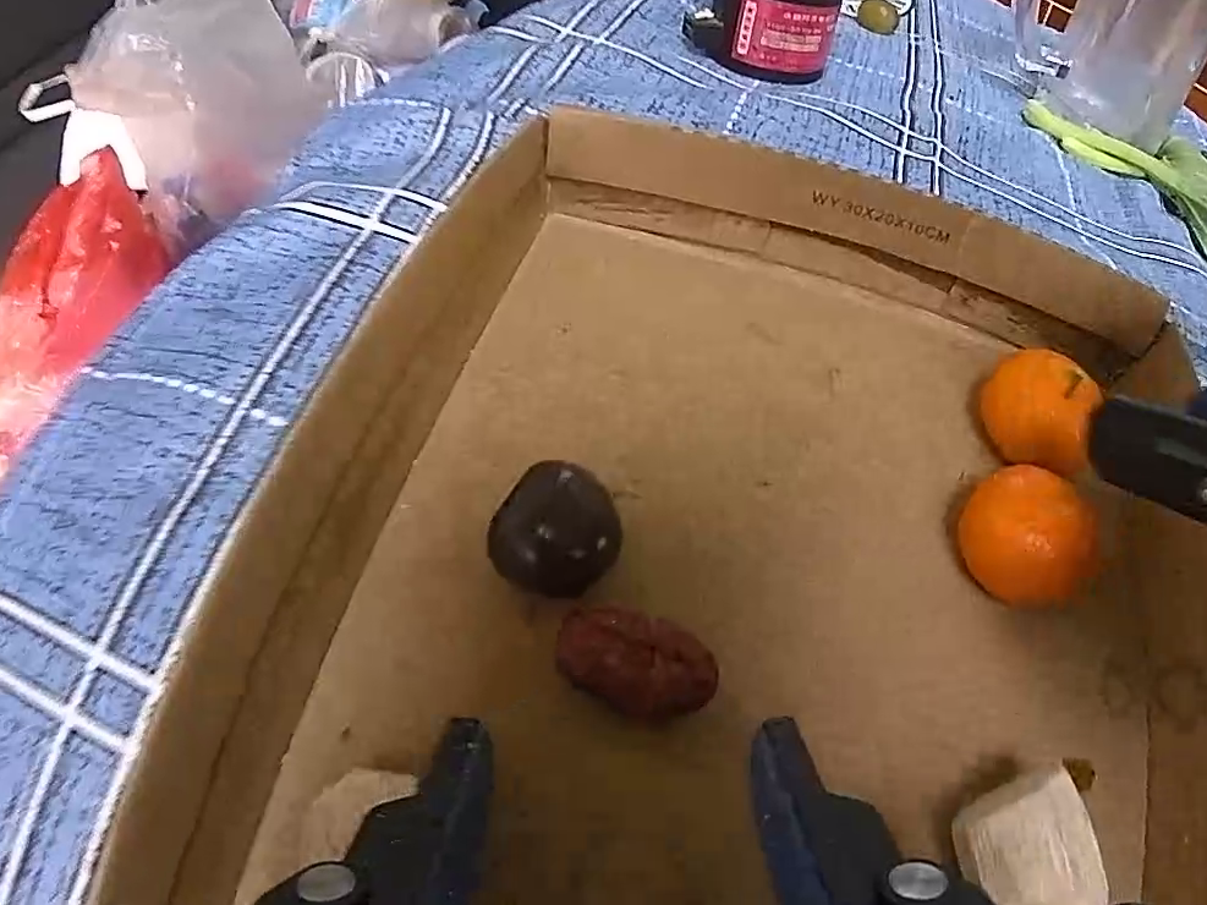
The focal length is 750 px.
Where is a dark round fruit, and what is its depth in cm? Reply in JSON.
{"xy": [554, 530], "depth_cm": 14.2}
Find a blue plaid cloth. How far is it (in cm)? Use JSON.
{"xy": [59, 646], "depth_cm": 12.7}
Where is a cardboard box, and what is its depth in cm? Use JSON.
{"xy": [758, 336], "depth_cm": 19.8}
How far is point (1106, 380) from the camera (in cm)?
20.7
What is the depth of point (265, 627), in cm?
12.5
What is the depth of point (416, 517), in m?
0.162
